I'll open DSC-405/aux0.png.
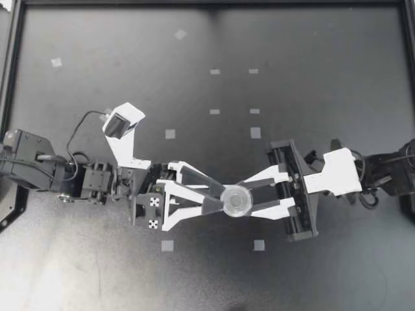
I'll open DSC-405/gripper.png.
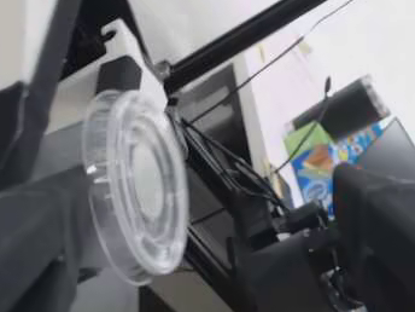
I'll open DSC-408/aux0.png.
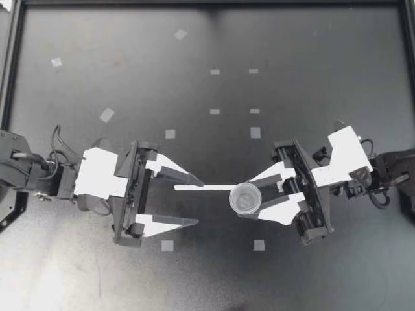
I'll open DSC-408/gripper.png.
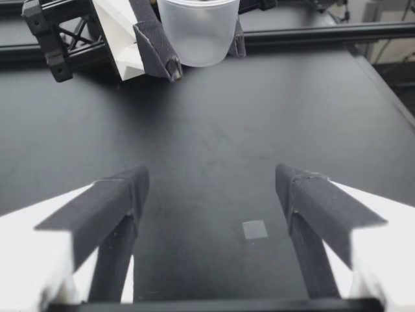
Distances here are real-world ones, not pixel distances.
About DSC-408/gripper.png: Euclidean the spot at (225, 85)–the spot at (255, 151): 13cm
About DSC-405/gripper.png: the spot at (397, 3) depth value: 121cm
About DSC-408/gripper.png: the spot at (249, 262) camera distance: 33cm
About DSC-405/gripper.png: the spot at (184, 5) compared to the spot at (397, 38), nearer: The spot at (184, 5)
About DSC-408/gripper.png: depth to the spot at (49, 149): 43cm
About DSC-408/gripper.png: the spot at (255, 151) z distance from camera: 43cm
